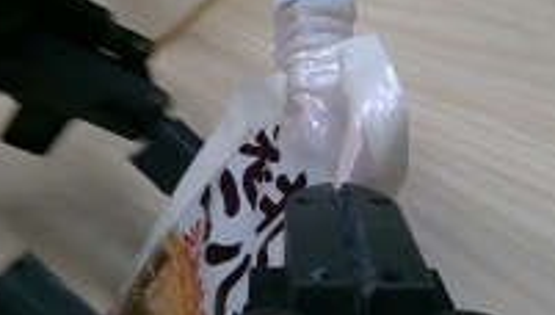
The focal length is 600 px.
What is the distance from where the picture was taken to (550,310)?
202 millimetres

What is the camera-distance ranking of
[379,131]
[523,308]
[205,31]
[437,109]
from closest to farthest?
[379,131], [523,308], [437,109], [205,31]

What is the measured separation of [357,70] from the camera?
0.136 m

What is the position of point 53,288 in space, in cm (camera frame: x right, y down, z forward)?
(-5.4, 3.2, 14.4)

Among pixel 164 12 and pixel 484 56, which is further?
pixel 164 12

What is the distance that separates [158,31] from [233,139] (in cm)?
17.2

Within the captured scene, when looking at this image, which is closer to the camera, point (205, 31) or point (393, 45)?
point (393, 45)

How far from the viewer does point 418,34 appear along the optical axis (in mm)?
293

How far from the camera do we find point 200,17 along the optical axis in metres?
0.327

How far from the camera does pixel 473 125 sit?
25.5 cm

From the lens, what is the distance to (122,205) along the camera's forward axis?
0.849 ft

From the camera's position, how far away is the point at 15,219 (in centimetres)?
26.4

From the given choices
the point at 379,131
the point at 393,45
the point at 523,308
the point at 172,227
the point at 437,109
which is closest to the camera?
the point at 379,131

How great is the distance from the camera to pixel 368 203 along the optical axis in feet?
0.336

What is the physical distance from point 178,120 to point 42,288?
0.264ft

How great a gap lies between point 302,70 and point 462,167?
125 millimetres

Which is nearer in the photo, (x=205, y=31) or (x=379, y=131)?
(x=379, y=131)

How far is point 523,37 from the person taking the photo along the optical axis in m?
0.281

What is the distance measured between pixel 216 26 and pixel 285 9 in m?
0.173

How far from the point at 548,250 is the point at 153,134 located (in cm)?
14.6

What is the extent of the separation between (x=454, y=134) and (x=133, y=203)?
140mm

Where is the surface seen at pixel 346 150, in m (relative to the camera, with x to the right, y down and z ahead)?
(0.015, -0.001, 0.130)

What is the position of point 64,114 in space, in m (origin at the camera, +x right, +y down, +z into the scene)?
(-0.071, -0.014, 0.200)
